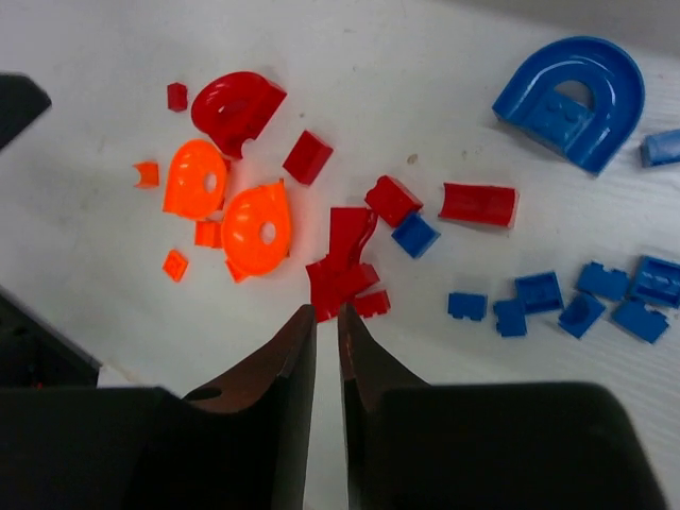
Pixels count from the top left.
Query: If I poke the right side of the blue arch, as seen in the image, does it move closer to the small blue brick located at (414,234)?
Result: yes
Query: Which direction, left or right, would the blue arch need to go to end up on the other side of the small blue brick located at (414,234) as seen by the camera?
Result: left
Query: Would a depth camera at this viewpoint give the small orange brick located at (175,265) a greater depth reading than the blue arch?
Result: yes
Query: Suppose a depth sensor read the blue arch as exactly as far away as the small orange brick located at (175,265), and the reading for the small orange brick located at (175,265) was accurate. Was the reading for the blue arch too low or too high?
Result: too high
